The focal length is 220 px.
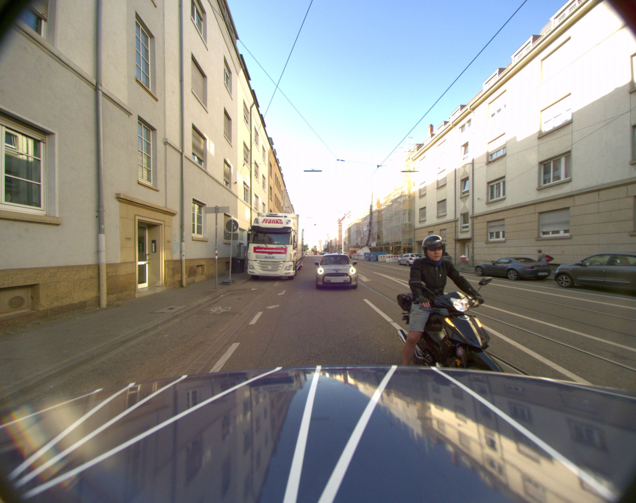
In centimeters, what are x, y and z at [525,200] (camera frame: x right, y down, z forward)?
(1412, -363, 1529)

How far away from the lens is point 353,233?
64633mm

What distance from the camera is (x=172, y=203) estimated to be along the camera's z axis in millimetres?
8581

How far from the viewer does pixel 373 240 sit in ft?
147

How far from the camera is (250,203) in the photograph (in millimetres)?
19850

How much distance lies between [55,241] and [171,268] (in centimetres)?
396

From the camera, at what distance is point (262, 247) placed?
11454 mm

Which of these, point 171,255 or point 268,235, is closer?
point 171,255

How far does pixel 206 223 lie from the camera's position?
11482mm

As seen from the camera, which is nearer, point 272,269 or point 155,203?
point 155,203

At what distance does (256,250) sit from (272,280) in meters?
2.55

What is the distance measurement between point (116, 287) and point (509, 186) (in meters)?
22.9

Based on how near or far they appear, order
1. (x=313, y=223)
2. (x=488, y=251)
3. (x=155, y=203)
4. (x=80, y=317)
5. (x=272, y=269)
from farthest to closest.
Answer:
(x=313, y=223)
(x=488, y=251)
(x=272, y=269)
(x=155, y=203)
(x=80, y=317)

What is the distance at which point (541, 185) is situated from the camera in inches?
564

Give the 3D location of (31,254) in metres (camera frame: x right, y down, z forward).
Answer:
(-5.46, 0.00, 4.25)

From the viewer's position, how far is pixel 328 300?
24.8 ft

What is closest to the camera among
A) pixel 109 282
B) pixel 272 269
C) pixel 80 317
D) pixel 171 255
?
pixel 80 317

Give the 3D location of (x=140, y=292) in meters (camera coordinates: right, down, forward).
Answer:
(-6.06, 1.31, 7.56)

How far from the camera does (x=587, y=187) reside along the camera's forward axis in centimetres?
1187

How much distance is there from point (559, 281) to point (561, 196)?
657 centimetres

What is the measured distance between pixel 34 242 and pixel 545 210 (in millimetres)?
21996

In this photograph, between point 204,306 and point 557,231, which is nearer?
point 204,306

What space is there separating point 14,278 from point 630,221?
68.2 feet
